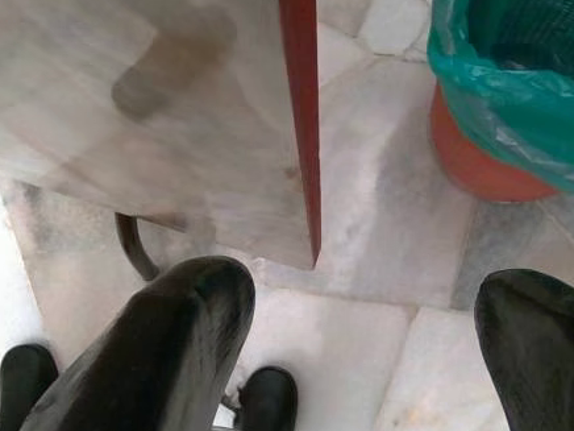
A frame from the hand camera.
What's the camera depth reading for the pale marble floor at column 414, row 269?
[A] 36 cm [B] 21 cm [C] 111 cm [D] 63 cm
D
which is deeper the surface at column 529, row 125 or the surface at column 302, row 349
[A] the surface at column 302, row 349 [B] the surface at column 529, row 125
A
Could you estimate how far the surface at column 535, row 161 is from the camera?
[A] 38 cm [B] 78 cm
A
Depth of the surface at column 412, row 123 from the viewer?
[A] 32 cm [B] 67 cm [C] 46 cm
B
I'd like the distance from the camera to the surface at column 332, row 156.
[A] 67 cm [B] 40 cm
A
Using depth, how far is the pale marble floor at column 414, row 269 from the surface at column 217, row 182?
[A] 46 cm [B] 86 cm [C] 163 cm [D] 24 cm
A
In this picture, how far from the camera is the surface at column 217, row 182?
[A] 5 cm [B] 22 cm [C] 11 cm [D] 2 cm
B
